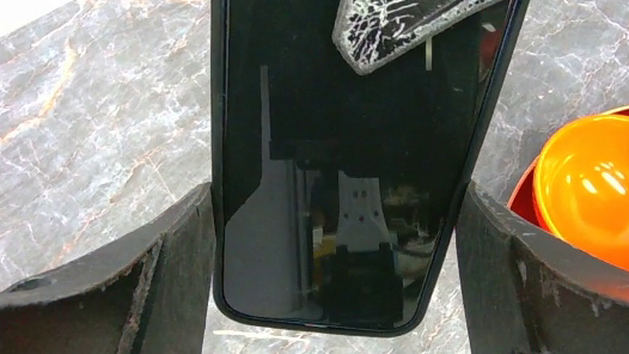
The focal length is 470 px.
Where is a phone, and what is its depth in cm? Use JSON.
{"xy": [342, 168], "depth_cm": 13.2}
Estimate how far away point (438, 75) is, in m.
0.117
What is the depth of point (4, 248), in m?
0.375
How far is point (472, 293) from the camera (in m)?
0.128
